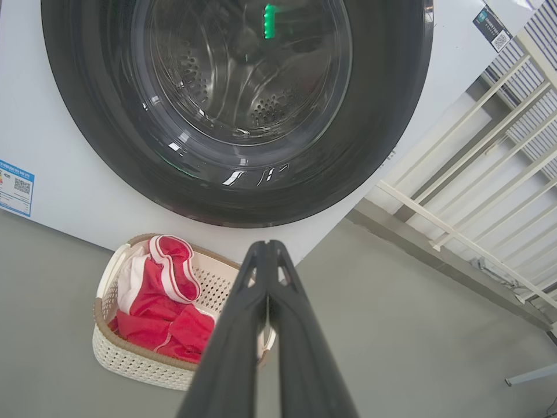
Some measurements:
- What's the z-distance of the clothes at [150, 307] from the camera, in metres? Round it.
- Roughly 0.45 metres from the viewpoint.
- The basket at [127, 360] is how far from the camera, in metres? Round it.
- 0.37 metres, roughly.
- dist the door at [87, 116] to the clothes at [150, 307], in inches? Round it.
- 12 inches
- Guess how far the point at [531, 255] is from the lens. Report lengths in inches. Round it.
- 74 inches.
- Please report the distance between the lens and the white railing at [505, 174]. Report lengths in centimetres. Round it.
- The camera is 155 centimetres from the white railing at [505, 174].
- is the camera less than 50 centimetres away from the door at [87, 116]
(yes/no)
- Yes.
